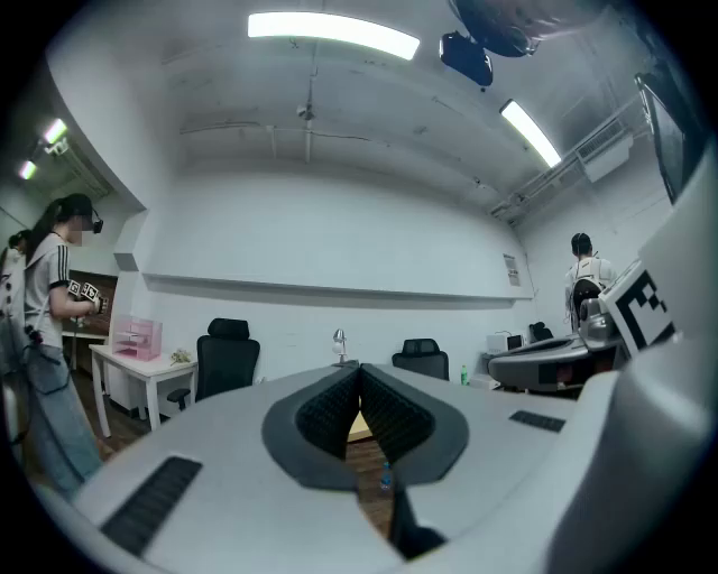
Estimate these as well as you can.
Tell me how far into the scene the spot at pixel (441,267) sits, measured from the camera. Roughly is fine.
Its depth is about 184 cm.
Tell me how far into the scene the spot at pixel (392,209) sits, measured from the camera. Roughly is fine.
Its depth is about 188 cm.
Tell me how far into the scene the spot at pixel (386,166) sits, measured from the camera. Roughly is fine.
Its depth is about 194 cm.
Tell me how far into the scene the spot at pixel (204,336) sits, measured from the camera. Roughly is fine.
Its depth is about 104 cm.
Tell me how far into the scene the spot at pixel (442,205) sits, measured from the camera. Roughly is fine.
Its depth is about 218 cm.
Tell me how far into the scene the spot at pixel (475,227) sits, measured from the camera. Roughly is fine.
Its depth is about 229 cm.
